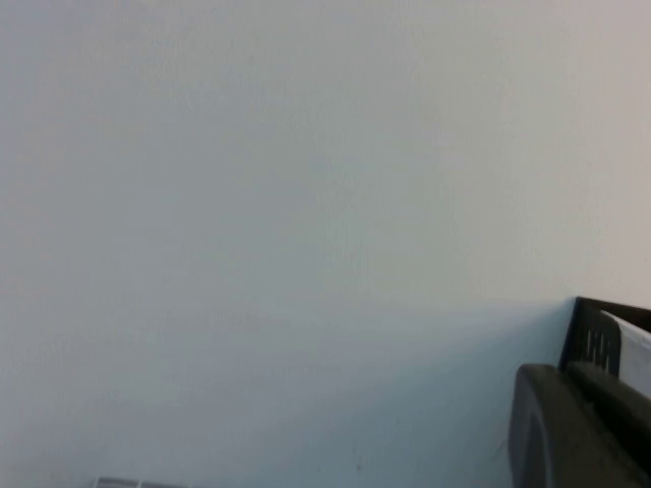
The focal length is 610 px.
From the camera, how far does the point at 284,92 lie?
0.584 metres

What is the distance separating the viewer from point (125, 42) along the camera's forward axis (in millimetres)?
569

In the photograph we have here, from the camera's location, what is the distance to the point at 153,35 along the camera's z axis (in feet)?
1.871

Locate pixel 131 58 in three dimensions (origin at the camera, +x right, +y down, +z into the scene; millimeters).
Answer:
(-175, -179, 572)

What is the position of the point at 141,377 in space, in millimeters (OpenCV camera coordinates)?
(-178, 125, 613)

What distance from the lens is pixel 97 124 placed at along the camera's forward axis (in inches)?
22.71

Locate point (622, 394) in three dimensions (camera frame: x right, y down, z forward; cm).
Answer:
(4.7, 2.2, 9.6)

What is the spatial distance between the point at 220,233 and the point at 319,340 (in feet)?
0.482

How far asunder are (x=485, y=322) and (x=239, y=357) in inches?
9.97

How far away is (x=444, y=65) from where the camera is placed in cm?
58.9

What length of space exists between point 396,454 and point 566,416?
1.952 ft

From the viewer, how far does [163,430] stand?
24.63 inches

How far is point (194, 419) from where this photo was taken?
626mm

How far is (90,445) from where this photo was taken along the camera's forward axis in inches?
24.37

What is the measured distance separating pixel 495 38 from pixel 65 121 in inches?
16.21

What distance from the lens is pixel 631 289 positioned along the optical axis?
640mm

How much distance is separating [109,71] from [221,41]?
10.7cm
